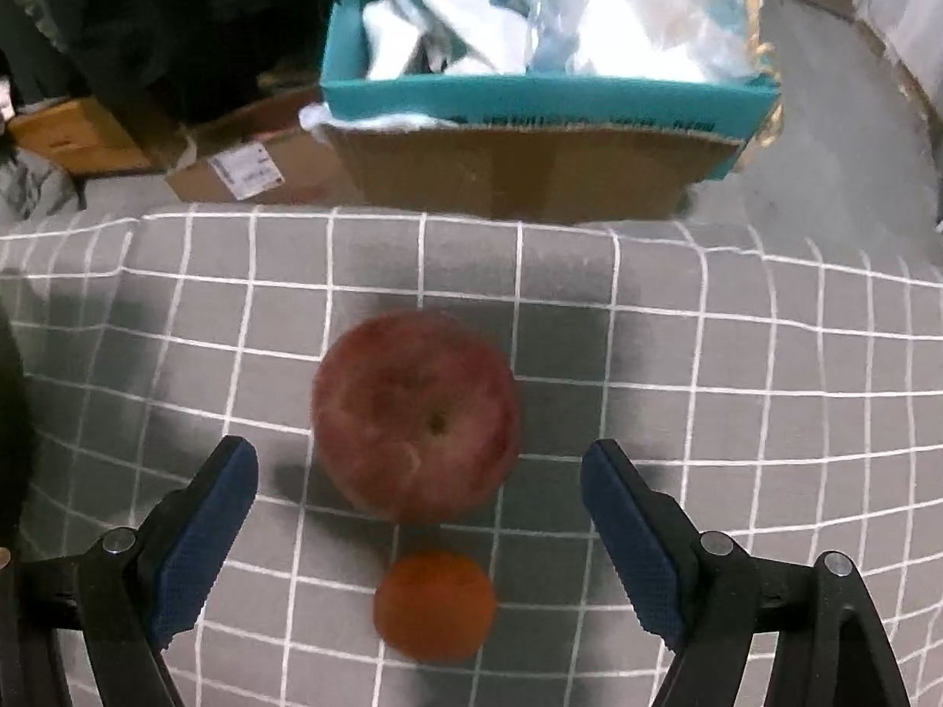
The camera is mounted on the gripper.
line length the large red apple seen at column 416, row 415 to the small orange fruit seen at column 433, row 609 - 0.068 m
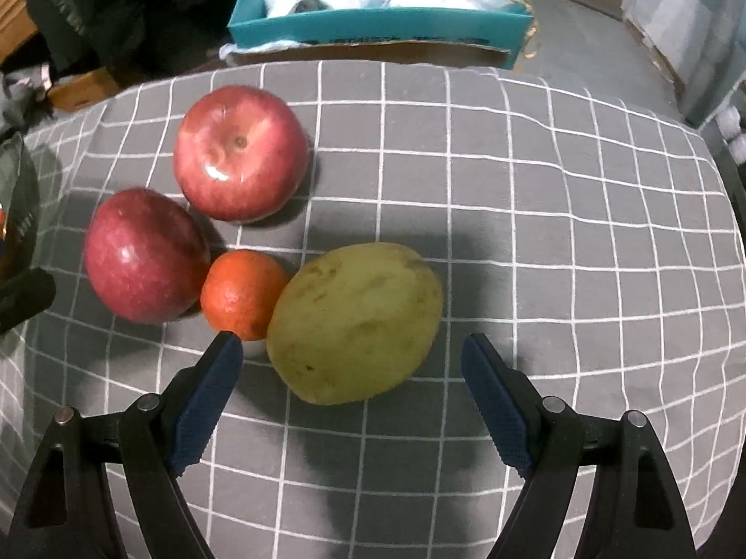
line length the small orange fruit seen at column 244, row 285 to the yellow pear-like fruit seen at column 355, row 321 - 0.056 m
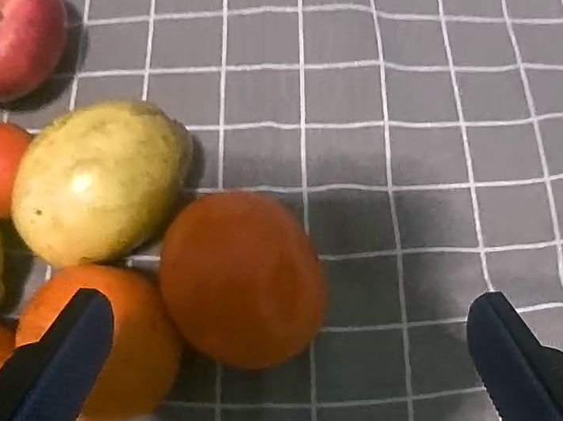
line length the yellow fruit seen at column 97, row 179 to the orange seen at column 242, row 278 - 0.063 m
